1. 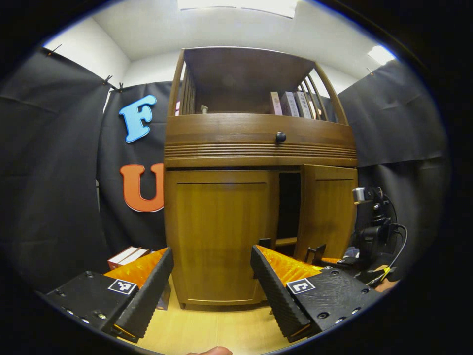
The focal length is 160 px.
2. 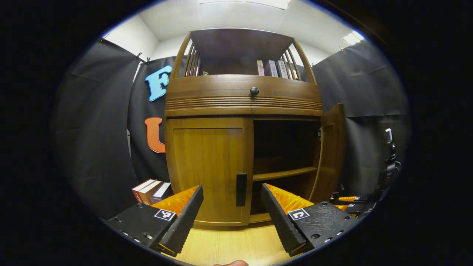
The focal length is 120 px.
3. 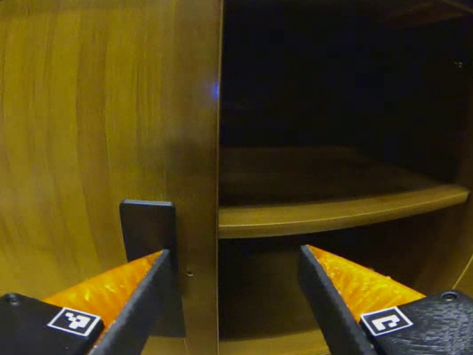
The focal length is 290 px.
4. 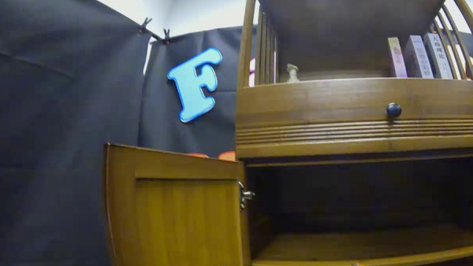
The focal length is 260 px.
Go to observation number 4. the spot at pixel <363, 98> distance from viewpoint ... 40.3 cm.
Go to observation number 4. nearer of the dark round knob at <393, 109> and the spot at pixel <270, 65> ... The dark round knob at <393, 109>.
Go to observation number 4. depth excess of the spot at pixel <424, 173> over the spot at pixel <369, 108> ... 21.2 cm.
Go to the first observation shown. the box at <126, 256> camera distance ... 35.9 cm.
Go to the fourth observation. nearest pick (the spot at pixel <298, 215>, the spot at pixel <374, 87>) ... The spot at pixel <374, 87>.
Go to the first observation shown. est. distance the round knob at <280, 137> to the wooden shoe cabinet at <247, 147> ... 8.7 cm.
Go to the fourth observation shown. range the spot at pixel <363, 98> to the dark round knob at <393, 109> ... 5.9 cm.
